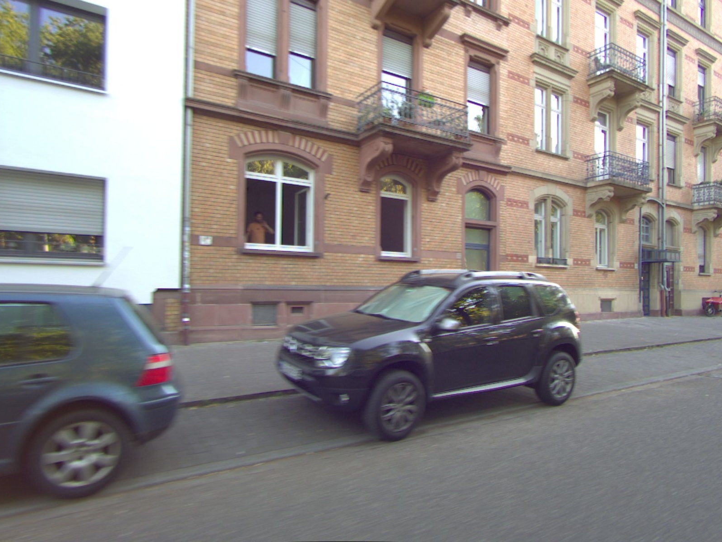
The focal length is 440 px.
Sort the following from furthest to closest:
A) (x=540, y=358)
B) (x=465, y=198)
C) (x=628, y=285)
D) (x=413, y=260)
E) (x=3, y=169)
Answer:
(x=628, y=285) → (x=465, y=198) → (x=413, y=260) → (x=3, y=169) → (x=540, y=358)

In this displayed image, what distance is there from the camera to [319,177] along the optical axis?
1048 centimetres

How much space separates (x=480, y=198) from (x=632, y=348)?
594 centimetres

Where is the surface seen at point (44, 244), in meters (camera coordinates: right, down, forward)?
(-5.62, -0.46, 7.73)

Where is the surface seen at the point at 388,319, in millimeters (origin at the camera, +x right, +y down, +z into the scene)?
(296, 498, 4797)

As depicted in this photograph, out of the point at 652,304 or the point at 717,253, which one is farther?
the point at 717,253

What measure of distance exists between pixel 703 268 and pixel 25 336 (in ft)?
86.2

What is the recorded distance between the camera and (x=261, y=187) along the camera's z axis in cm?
1551

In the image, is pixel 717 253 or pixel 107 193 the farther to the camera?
pixel 717 253

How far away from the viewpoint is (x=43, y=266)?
290 inches

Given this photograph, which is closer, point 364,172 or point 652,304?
point 364,172

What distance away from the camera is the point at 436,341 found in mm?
4857

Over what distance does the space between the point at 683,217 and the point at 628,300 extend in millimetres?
5966

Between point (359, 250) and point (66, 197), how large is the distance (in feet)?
20.4

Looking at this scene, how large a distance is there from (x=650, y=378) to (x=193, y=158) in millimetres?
9103

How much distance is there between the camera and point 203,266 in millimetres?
8952

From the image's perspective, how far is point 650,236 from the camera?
62.2 feet

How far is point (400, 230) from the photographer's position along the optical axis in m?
15.2

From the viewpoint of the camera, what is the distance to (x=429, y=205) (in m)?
12.3

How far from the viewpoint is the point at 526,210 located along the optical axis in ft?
47.6

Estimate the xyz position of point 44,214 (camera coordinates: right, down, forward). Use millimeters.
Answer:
(-5554, -950, 7639)

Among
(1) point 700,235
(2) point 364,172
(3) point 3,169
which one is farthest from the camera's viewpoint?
(1) point 700,235

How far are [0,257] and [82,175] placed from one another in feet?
6.21
